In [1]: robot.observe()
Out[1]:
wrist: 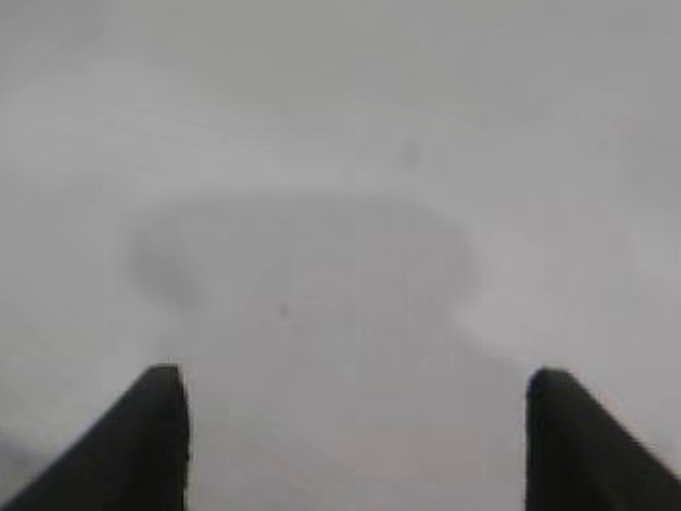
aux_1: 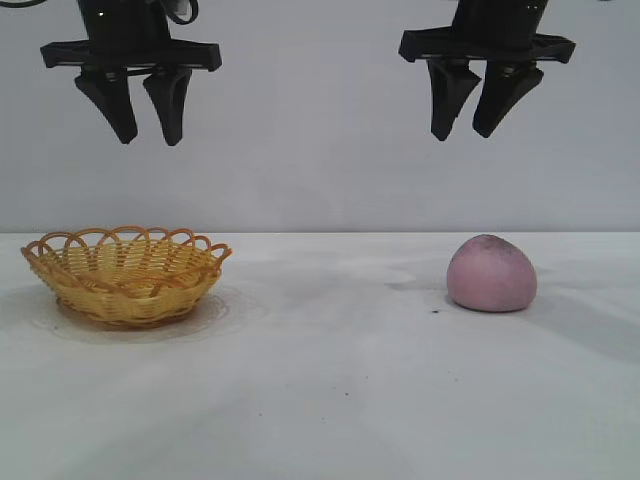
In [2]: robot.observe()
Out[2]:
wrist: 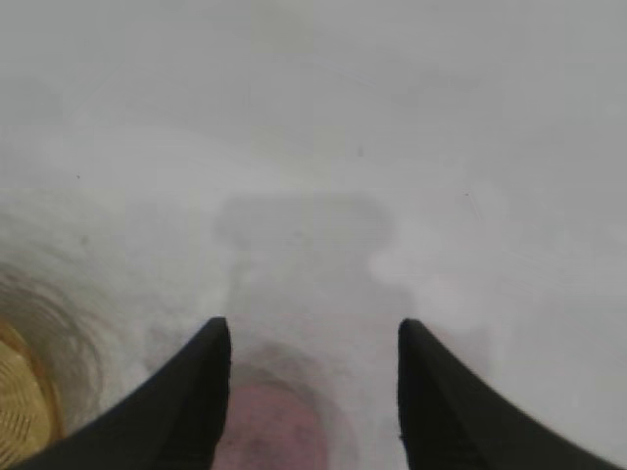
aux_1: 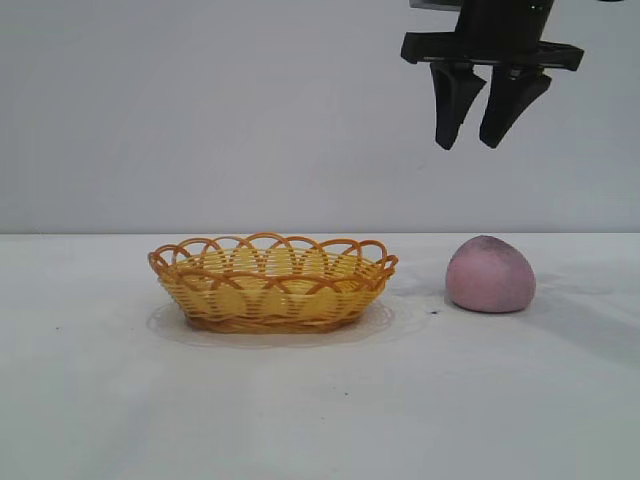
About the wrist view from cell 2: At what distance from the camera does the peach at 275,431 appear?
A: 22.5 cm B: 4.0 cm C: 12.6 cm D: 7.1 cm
A
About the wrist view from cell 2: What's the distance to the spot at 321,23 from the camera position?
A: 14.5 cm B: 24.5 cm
B
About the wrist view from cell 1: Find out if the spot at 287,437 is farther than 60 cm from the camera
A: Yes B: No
B
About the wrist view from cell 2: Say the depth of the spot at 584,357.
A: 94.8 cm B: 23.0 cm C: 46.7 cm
B
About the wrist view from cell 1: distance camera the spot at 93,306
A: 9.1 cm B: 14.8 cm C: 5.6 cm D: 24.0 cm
D
